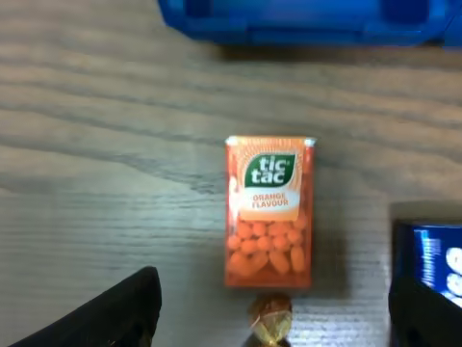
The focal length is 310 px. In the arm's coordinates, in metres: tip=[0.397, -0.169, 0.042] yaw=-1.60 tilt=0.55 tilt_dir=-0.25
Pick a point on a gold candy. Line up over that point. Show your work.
Gold candy: at (270, 318)
Where the gripper would land: (263, 264)
Offset right in the picture ≈ 0.004 m
Offset up in the picture ≈ -0.025 m
Picture right, in the arm's axes = (cos(yaw), sin(yaw)) = (cos(-1.60), sin(-1.60)) = (-0.029, -1.000)
Picture up, in the arm's axes = (-sin(yaw), cos(yaw)) = (1.000, -0.029)
Move = offset right · picture right + offset up · picture up = 0.004 · (-0.029, -1.000) + (-0.025) · (1.000, -0.029) = (-0.025, -0.003) m
Target = tip + move = (0.397, -0.169) + (-0.025, -0.003) = (0.372, -0.172) m
Distance to move = √((-0.025)² + (-0.003)²) = 0.025 m
Lined up before the move (within 0.02 m)? 0.025 ≥ 0.02, so no
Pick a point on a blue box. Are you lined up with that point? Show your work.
Blue box: at (449, 275)
Where the gripper would land: (263, 264)
Offset right in the picture ≈ 0.072 m
Offset up in the picture ≈ -0.001 m
Picture right, in the arm's axes = (cos(yaw), sin(yaw)) = (cos(-1.60), sin(-1.60)) = (-0.029, -1.000)
Picture up, in the arm's axes = (-sin(yaw), cos(yaw)) = (1.000, -0.029)
Move = offset right · picture right + offset up · picture up = 0.072 · (-0.029, -1.000) + (-0.001) · (1.000, -0.029) = (-0.003, -0.072) m
Target = tip + move = (0.397, -0.169) + (-0.003, -0.072) = (0.394, -0.241) m
Distance to move = √((-0.003)² + (-0.072)²) = 0.072 m
Lined up (within 0.02 m)? 0.072 ≥ 0.02, so no
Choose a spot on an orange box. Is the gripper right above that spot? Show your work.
Orange box: at (268, 212)
Where the gripper would land: (263, 264)
Offset right in the picture ≈ 0.001 m
Offset up in the picture ≈ 0.022 m
Picture right, in the arm's axes = (cos(yaw), sin(yaw)) = (cos(-1.60), sin(-1.60)) = (-0.029, -1.000)
Picture up, in the arm's axes = (-sin(yaw), cos(yaw)) = (1.000, -0.029)
Move = offset right · picture right + offset up · picture up = 0.001 · (-0.029, -1.000) + 0.022 · (1.000, -0.029) = (0.022, -0.002) m
Target = tip + move = (0.397, -0.169) + (0.022, -0.002) = (0.419, -0.171) m
Distance to move = √(0.022² + (-0.002)²) = 0.022 m
Lined up (within 0.02 m)? 0.022 ≥ 0.02, so no
